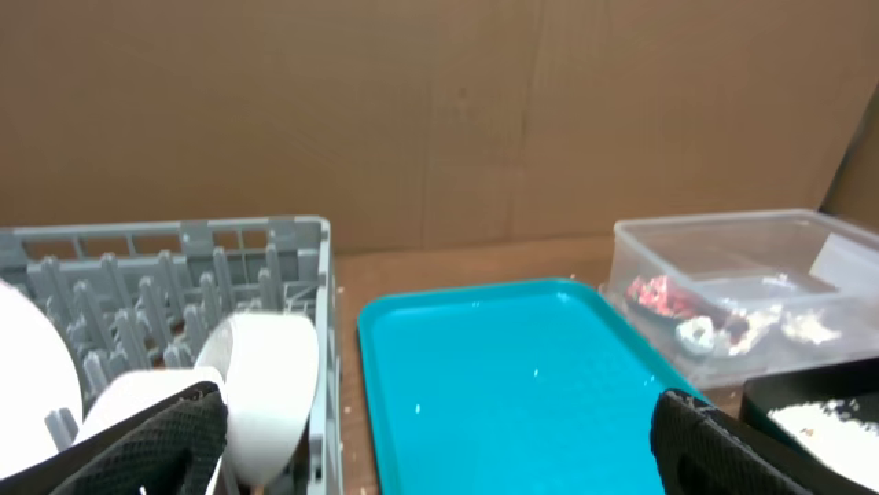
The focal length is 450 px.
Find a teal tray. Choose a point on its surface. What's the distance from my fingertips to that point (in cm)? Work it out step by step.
Where the fingertips would meet: at (436, 406), depth ≈ 9.5 cm
Teal tray: at (517, 378), depth ≈ 44.3 cm
Ahead = object depth - fingertip depth = 44.3 - 9.5 = 34.8 cm
Right of the fingertips ≈ 7.7 cm
Down from the fingertips ≈ 9.5 cm
Total distance = √(ahead² + right² + down²) = √(34.8² + 7.7² + 9.5²) = 36.9 cm
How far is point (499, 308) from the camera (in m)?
0.549
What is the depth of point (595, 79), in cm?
63.4
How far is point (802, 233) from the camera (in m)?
0.608
